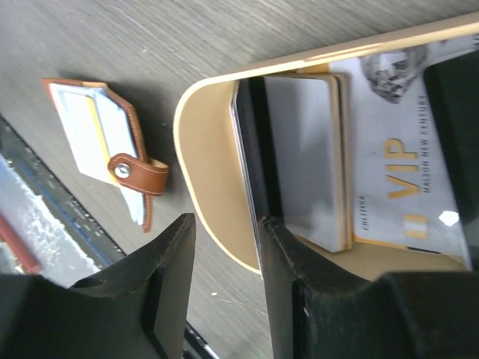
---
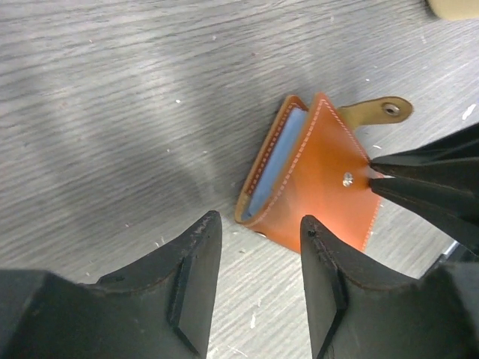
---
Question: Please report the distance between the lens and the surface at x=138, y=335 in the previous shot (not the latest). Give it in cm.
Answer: Around 5.9 cm.

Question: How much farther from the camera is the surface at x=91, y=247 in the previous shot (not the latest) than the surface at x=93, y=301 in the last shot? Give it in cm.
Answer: 42.3 cm.

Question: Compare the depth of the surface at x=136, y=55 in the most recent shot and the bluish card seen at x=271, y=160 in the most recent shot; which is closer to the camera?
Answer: The surface at x=136, y=55 in the most recent shot.

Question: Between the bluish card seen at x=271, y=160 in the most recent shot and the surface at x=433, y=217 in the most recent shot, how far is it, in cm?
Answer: Around 9.2 cm.

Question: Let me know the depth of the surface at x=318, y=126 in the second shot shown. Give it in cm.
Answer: Around 16.0 cm.

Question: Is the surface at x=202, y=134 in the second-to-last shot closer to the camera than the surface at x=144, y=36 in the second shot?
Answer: Nope.

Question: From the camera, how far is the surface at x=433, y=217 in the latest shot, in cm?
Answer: Around 16.4 cm.

